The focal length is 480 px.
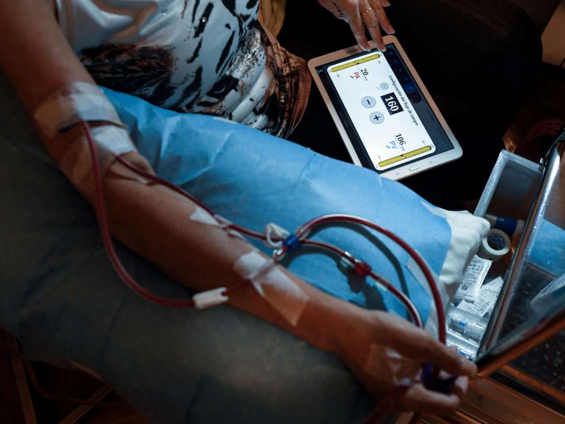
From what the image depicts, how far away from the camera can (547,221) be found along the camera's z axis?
0.80 m

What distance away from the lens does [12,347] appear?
3.29 ft

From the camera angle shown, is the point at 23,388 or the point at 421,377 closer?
the point at 421,377

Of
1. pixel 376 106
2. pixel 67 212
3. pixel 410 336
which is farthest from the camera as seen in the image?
pixel 376 106

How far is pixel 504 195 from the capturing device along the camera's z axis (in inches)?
37.6

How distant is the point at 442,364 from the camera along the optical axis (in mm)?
550

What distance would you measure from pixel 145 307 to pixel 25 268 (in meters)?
0.16

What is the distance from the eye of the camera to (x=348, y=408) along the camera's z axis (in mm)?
585

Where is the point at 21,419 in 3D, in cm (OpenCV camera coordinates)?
(-61, 49, 116)

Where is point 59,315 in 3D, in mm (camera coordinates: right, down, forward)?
(-282, 131, 620)

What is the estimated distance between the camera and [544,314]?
543 mm

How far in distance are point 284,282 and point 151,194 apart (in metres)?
0.20

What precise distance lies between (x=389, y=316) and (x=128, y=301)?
0.32 m

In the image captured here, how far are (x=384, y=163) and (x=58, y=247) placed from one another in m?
0.60

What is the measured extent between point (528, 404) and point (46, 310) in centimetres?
67

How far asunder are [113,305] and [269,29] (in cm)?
74

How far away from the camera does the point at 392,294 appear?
64 centimetres

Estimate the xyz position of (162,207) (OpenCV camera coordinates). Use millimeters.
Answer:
(-146, -5, 592)

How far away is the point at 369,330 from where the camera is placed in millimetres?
566

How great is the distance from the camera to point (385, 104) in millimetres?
993

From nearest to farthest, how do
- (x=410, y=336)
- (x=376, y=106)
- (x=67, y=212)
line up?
(x=410, y=336) → (x=67, y=212) → (x=376, y=106)

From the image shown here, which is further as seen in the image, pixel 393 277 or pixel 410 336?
pixel 393 277
